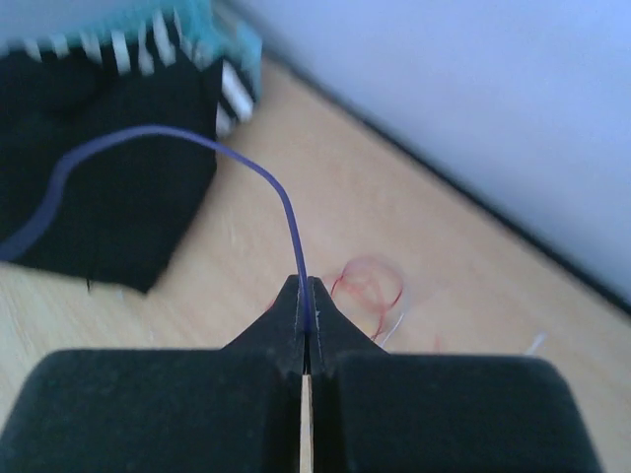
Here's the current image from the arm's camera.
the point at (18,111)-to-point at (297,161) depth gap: 5 inches.
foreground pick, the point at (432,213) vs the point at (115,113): The point at (115,113).
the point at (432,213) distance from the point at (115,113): 16 inches.
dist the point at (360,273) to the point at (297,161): 7 inches.
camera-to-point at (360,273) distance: 18 inches.
